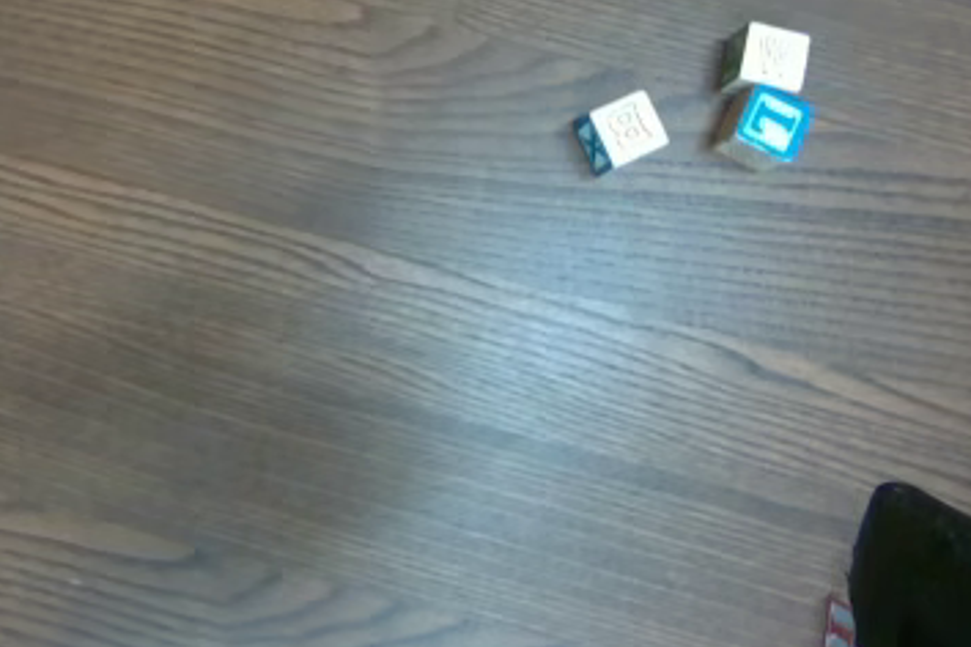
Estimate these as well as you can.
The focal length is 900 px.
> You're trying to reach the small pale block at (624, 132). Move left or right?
Right.
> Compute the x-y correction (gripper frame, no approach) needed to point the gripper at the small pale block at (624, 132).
120 mm right; 79 mm down.
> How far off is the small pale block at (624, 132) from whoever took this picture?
Roughly 428 mm.
